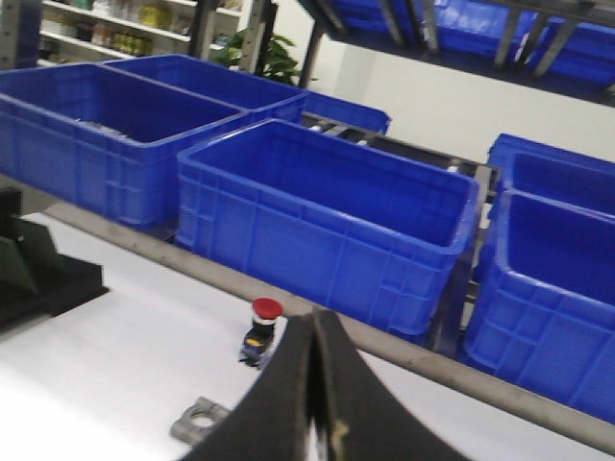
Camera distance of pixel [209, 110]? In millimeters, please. 993 mm, roughly.
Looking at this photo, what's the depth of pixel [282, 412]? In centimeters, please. Approximately 7.3 cm.
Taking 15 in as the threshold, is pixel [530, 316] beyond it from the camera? yes
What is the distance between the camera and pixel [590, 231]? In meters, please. That's 0.796 m.
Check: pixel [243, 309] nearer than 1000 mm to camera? yes
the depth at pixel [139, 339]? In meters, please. 0.572 m, roughly.
